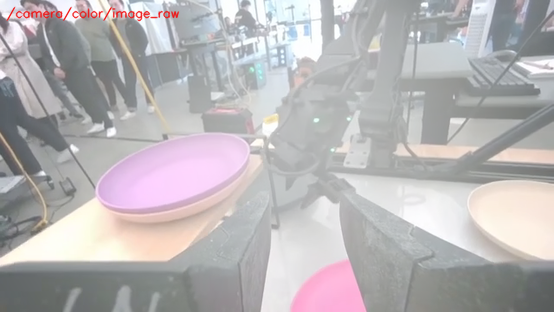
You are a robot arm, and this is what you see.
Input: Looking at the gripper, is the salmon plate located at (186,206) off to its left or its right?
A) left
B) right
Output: A)
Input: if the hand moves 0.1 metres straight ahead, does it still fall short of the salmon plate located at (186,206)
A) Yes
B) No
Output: A)
